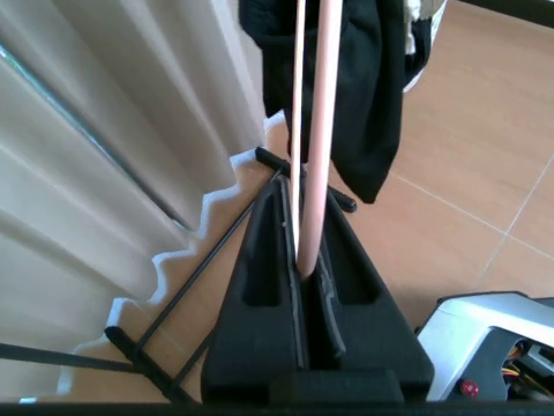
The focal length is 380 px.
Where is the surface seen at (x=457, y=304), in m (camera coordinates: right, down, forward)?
(0.378, 0.202, 0.798)

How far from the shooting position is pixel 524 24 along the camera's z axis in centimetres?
141.5

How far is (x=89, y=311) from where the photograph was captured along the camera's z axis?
3.522ft

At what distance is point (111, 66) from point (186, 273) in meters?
0.675

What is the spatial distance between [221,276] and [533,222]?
3.074 ft

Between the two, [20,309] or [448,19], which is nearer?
[20,309]

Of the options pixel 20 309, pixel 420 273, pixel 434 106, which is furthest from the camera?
pixel 434 106

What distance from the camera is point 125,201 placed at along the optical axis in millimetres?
926

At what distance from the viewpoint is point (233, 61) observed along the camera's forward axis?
38.38 inches

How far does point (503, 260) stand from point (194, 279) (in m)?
0.911

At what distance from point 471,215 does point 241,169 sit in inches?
29.77

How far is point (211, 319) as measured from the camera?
3.728ft

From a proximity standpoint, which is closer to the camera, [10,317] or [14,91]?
[14,91]

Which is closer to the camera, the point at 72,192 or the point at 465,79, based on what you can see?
the point at 72,192

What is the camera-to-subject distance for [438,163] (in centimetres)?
123.0

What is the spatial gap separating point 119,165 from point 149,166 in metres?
0.088

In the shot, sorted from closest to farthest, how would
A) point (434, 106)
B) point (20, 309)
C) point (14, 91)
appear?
point (14, 91), point (20, 309), point (434, 106)

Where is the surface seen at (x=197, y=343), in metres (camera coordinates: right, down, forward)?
(-0.236, 0.403, 1.111)

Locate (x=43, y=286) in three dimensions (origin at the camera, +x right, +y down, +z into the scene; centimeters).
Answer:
(-56.6, 18.9, 88.9)

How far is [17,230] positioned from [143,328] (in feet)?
1.814

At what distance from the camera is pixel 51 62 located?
0.602 metres

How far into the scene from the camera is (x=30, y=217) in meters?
0.725

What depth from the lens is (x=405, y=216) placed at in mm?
1174
